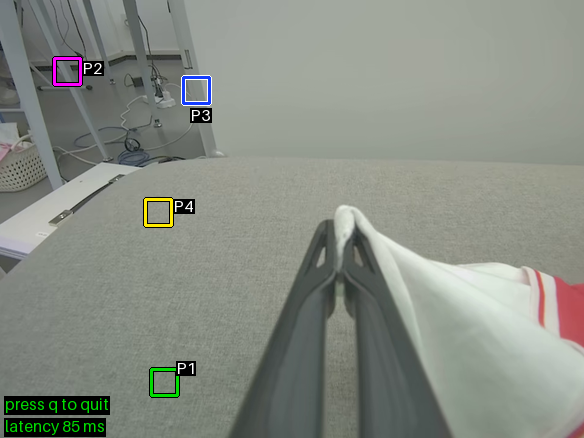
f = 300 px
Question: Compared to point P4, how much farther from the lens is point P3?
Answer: 29.4 cm

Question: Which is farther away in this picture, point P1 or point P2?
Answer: Point P2

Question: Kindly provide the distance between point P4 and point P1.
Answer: 19.2 cm

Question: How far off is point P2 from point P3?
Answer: 80.1 cm

